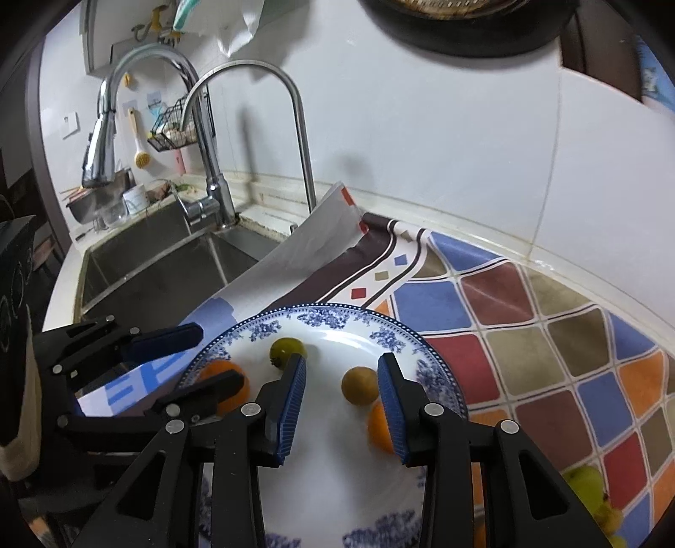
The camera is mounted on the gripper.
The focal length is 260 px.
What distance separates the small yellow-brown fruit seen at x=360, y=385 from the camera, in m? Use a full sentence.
The camera sees the small yellow-brown fruit seen at x=360, y=385 at a depth of 0.159 meters.

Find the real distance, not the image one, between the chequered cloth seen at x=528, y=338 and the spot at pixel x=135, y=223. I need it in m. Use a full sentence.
A string stretched from the chequered cloth seen at x=528, y=338 to the spot at pixel x=135, y=223 would measure 0.972 meters.

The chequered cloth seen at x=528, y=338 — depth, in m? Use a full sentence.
The estimated depth of the chequered cloth seen at x=528, y=338 from the camera is 0.192 meters.

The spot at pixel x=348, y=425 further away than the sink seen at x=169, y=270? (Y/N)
N

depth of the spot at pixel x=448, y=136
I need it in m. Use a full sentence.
Seen from the camera, the spot at pixel x=448, y=136 lies at a depth of 0.221 meters.

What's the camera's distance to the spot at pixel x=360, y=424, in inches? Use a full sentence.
The range from the camera to the spot at pixel x=360, y=424 is 6.0 inches.

